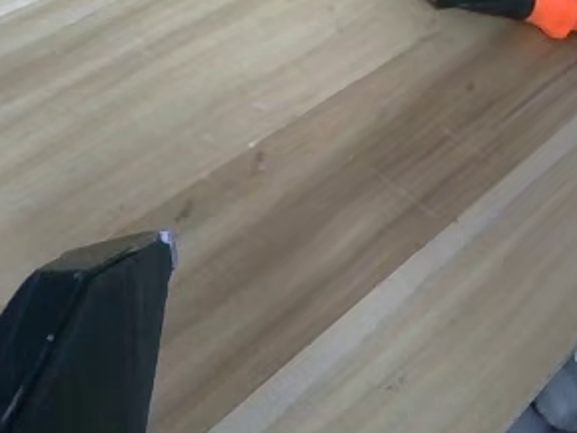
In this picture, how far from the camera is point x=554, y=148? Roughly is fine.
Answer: About 11 in
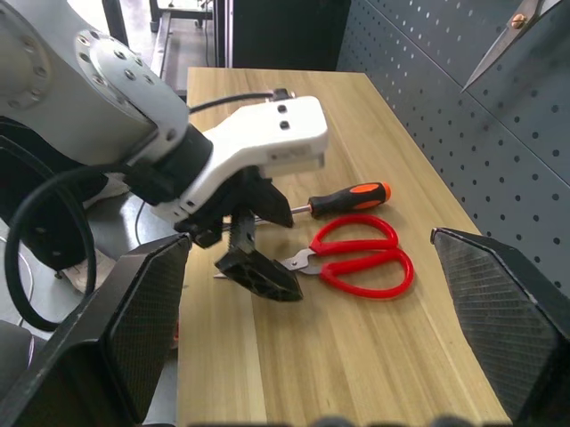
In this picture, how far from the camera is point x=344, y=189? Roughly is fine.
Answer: About 13 in
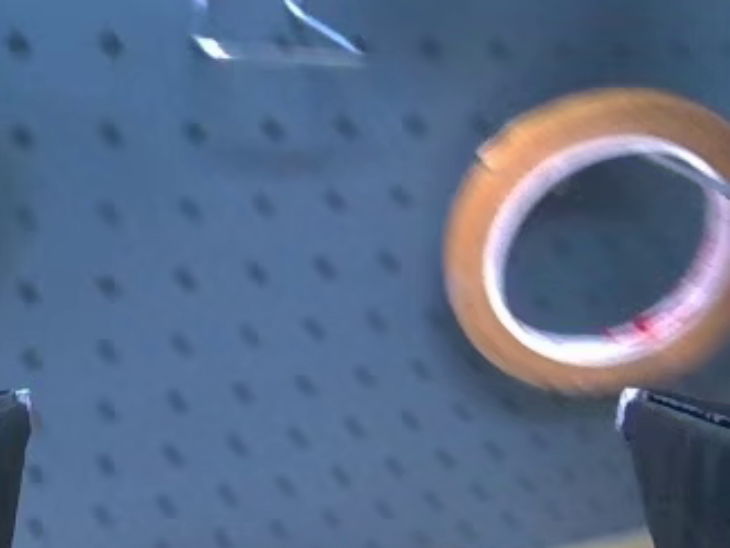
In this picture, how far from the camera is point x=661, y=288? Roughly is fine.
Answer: About 15 in
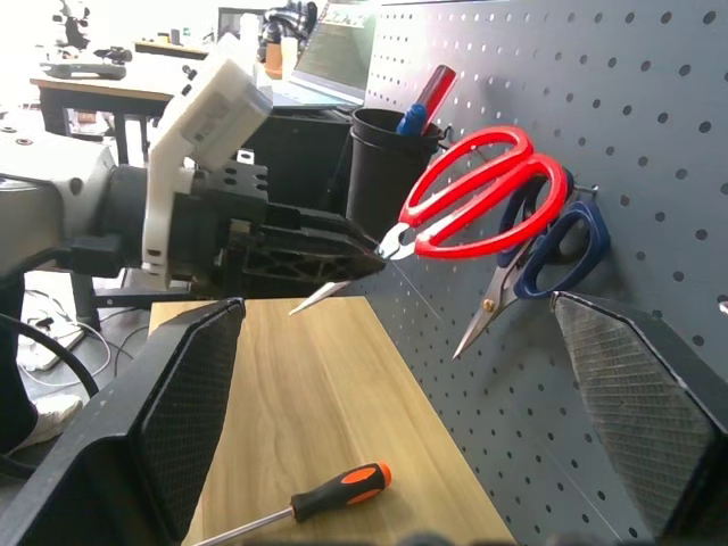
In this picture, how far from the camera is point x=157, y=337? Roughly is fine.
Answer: About 3 in
